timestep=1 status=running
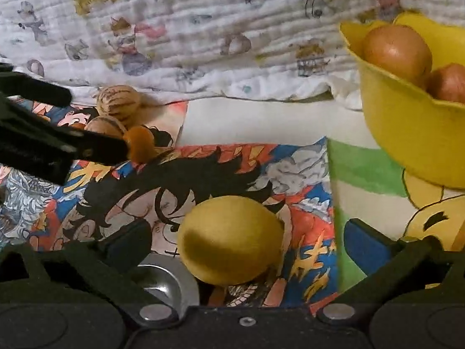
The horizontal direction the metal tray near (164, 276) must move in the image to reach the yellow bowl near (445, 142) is right.
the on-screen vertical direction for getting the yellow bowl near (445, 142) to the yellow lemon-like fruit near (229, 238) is down
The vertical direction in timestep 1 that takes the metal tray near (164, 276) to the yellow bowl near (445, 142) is up.
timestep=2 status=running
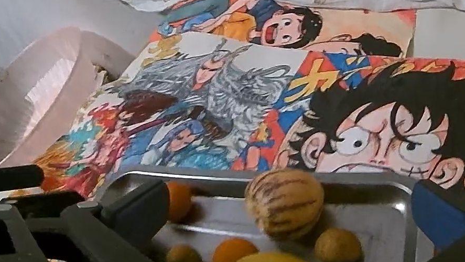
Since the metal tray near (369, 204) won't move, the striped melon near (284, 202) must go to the right in the image to meet it.
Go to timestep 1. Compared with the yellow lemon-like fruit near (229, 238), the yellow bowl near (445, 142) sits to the right in the photo.
